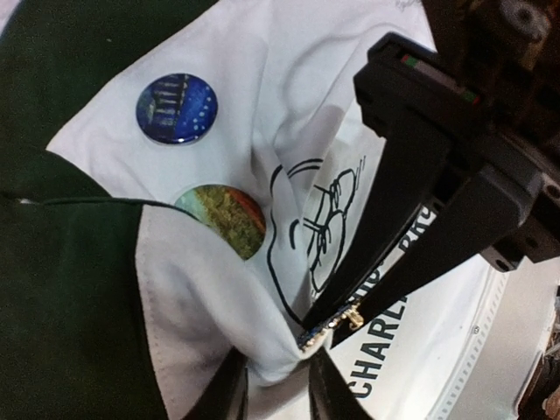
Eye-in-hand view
The range from the camera to the surface at (192, 38) is 149 mm.
Relative to the camera, the surface at (228, 11) sits at a depth of 158 mm.
The distance separating the surface at (22, 217) and the surface at (228, 11) is roughly 164 mm.
In camera coordinates, the surface at (66, 58) has a depth of 119 mm.
Between the surface at (380, 50) and the surface at (192, 38), the distance is 112 mm.
Of the surface at (348, 139) and the surface at (380, 50), the lower depth value goes to the surface at (380, 50).
